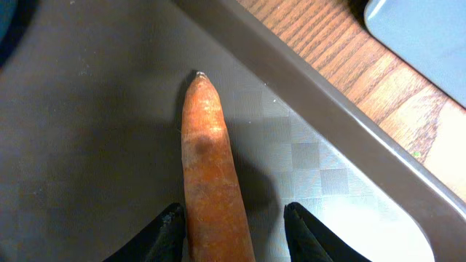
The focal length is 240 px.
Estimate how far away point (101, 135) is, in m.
0.110
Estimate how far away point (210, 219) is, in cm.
8.4
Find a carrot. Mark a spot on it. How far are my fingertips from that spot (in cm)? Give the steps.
Where the fingertips would meet: at (232, 215), depth ≈ 9.5 cm
Carrot: at (219, 237), depth ≈ 8.2 cm
Ahead = object depth - fingertip depth = 8.2 - 9.5 = -1.3 cm
Right of the fingertips ≈ -0.4 cm
Down from the fingertips ≈ 0.3 cm
Total distance = sqrt(ahead^2 + right^2 + down^2) = sqrt((-1.3)^2 + (-0.4)^2 + 0.3^2) = 1.4 cm
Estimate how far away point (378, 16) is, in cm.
10.4
